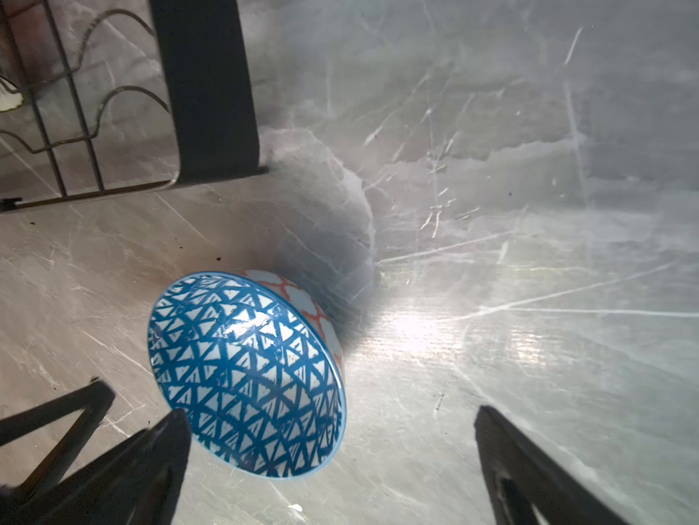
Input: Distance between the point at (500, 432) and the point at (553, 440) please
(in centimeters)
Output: 12.6
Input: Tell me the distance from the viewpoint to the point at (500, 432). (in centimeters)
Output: 8.6
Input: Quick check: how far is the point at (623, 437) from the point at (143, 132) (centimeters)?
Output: 32.8
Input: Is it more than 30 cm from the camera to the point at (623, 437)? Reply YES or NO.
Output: NO.
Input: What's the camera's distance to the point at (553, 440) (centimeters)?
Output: 17.6
